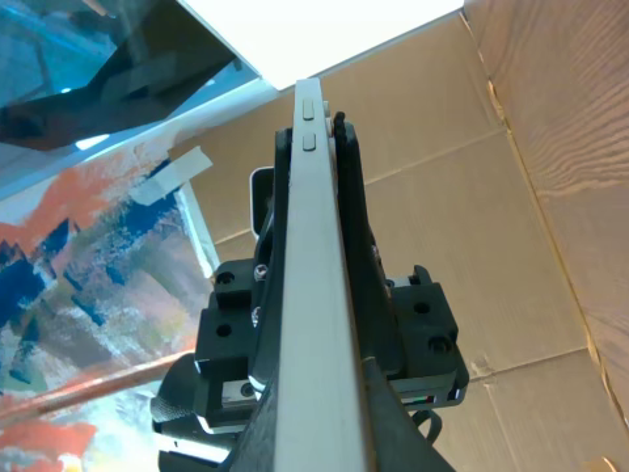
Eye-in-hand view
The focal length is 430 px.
Camera-wise, the surface at [627, 311] or the surface at [138, 421], which is closer? The nearer one is the surface at [627, 311].
between the surface at [477, 26] and the surface at [139, 112] which is further from camera The surface at [139, 112] lies farther out.
The surface at [422, 155] — depth? I'd say 71.3 centimetres.
